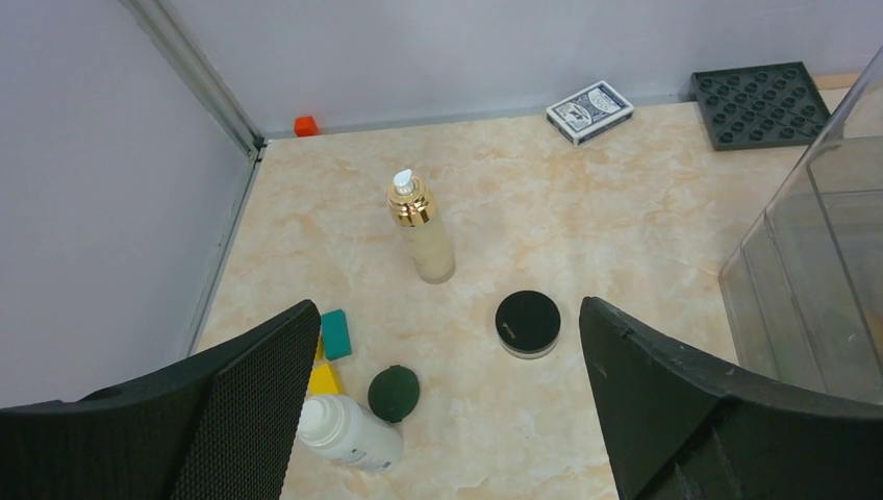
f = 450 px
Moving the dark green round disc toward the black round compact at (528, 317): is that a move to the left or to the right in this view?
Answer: right
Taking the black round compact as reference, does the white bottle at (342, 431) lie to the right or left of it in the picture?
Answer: left
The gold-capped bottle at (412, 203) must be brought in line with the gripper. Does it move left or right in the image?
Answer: right
